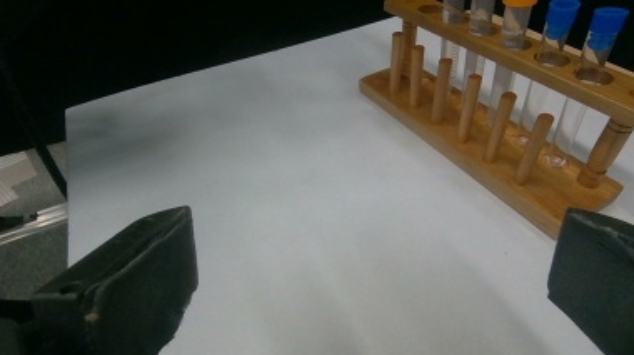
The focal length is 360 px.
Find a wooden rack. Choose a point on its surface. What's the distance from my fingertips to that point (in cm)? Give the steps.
Where the fingertips would meet: pixel (363, 220), depth ~ 11.2 cm
Wooden rack: pixel (539, 189), depth ~ 25.9 cm
Forward = object depth - fingertip depth = 25.9 - 11.2 = 14.7 cm
Right of the fingertips ~ 13.8 cm
Down from the fingertips ~ -1.4 cm
Straight-line distance = sqrt(forward**2 + right**2 + down**2) = sqrt(14.7**2 + 13.8**2 + (-1.4)**2) = 20.2 cm
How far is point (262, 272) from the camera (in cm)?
24.3
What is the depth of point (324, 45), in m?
0.47
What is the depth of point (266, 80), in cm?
41.7
